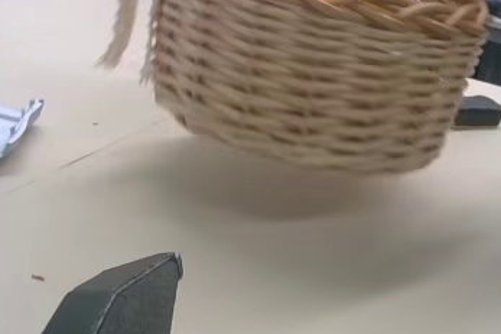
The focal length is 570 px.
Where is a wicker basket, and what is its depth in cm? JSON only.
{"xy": [303, 68], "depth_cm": 28.6}
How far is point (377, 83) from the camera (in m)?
0.29
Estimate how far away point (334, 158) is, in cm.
31.2
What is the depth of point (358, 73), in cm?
28.8
